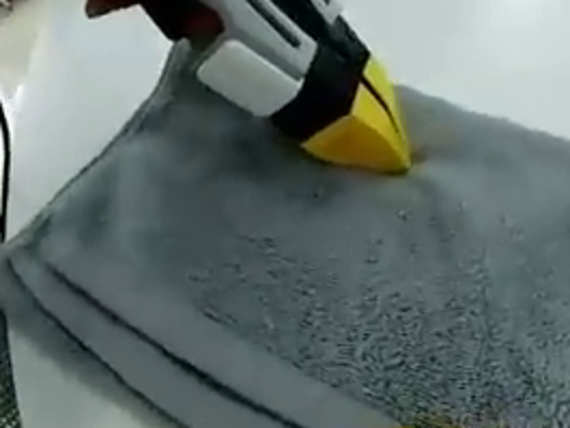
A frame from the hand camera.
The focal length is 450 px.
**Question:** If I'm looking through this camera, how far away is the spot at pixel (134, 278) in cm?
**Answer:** around 15.0 centimeters

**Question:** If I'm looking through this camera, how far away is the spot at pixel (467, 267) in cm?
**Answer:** around 14.0 centimeters

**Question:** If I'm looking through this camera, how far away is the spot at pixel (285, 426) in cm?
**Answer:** around 11.5 centimeters

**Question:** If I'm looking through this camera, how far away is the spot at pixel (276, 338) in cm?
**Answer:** around 13.2 centimeters

